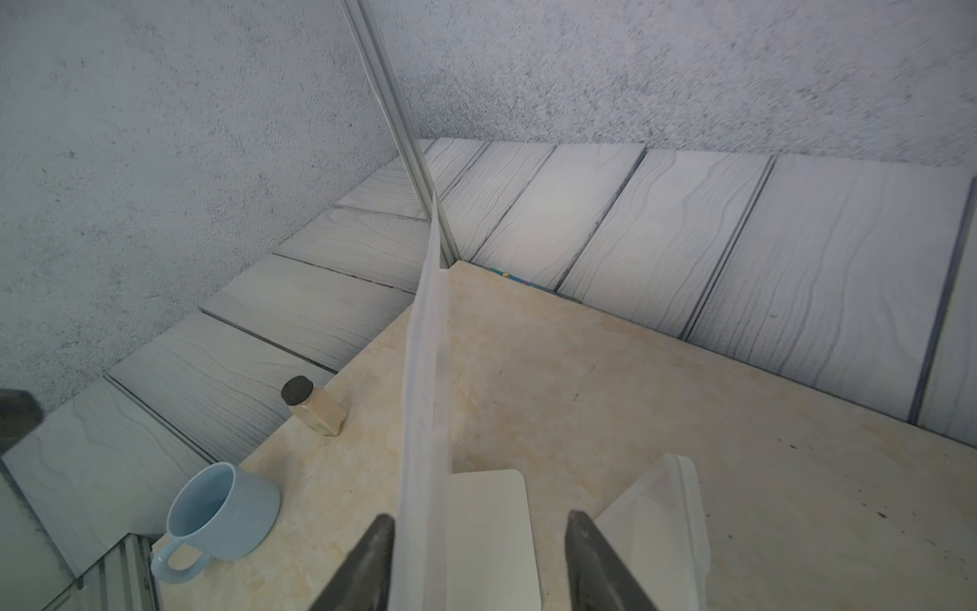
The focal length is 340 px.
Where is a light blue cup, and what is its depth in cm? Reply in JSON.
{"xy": [222, 514], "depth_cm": 41.5}
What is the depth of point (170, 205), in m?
0.451
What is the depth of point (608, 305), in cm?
56.2
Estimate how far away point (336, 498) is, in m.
0.473
